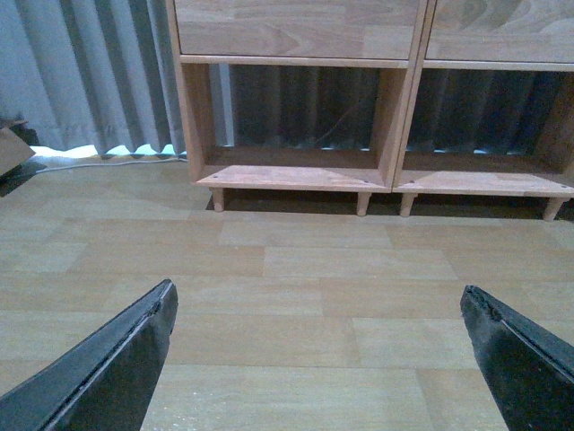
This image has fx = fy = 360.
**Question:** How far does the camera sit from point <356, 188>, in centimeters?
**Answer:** 106.8 centimeters

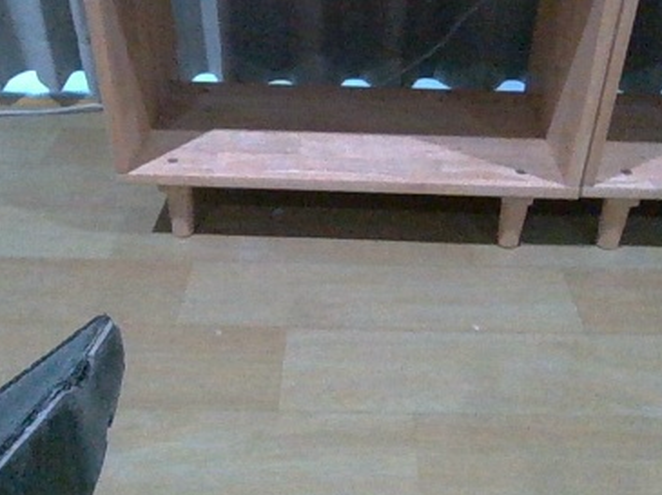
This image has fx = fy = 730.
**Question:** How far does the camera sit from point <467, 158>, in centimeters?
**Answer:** 98.5 centimeters

